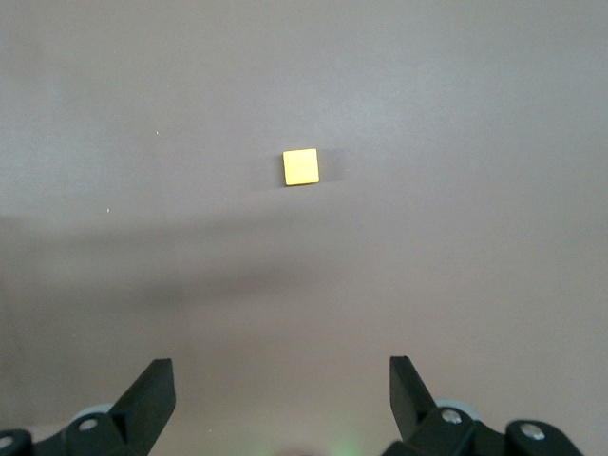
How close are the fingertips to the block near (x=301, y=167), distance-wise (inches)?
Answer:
16.9
